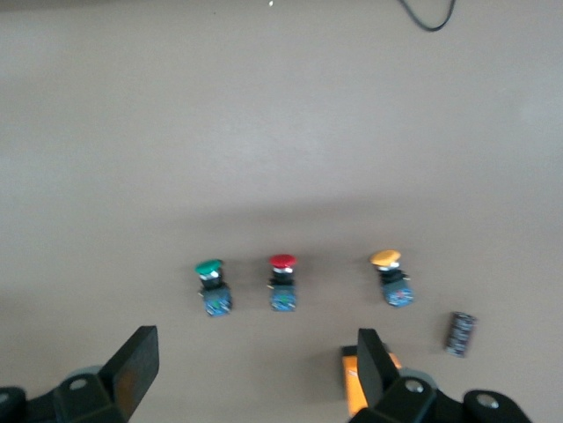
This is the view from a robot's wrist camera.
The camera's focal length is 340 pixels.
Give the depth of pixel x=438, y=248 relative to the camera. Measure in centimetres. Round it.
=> 52
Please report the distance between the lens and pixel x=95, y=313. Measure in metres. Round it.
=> 0.53
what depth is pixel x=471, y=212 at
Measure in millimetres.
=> 508
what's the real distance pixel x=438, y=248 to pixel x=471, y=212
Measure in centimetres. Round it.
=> 7
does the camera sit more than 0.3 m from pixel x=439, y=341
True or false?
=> True.
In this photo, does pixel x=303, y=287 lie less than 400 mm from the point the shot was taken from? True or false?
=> False.
